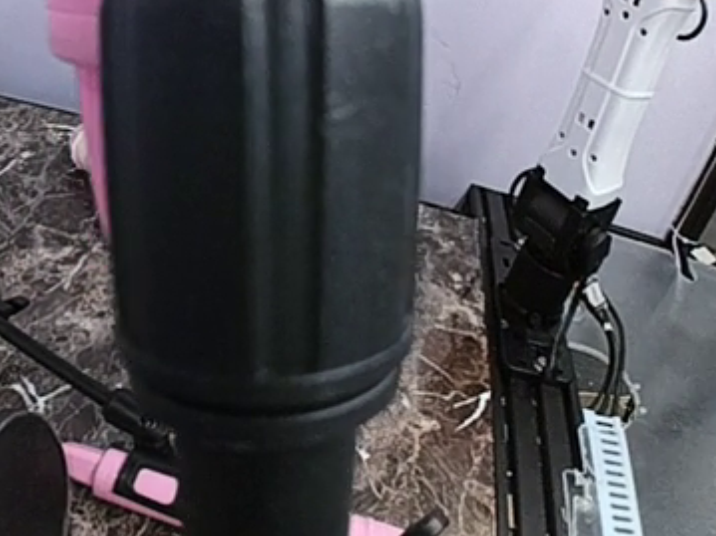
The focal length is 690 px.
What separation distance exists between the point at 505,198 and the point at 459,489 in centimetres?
44.2

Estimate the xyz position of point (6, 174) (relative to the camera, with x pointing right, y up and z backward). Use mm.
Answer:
(-345, 92, -609)

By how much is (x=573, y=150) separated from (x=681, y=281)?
0.362m

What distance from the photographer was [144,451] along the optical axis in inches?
15.24

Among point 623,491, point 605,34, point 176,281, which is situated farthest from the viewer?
point 623,491

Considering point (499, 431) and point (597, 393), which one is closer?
point (499, 431)

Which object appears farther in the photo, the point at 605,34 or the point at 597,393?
the point at 597,393

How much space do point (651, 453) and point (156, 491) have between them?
1.354ft

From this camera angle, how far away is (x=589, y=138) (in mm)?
509

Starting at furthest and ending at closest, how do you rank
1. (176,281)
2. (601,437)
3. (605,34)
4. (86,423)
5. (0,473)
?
(601,437), (605,34), (86,423), (0,473), (176,281)

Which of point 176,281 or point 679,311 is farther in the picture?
point 679,311

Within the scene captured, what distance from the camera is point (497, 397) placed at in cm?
56.0

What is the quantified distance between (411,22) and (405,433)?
0.478m

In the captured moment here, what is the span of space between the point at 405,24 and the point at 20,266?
21.80 inches

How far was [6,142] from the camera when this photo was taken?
64.9 cm

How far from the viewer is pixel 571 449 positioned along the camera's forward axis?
533 mm

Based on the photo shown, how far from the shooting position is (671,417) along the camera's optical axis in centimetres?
59.0

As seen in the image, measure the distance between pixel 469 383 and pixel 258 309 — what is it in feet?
1.745

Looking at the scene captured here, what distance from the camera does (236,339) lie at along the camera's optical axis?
0.047m

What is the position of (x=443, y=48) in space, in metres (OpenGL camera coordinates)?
(0.100, 0.242, -0.736)

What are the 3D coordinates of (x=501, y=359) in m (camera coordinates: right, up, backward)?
(0.126, -0.080, -0.588)

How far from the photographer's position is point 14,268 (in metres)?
0.516

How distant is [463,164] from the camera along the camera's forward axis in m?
0.822
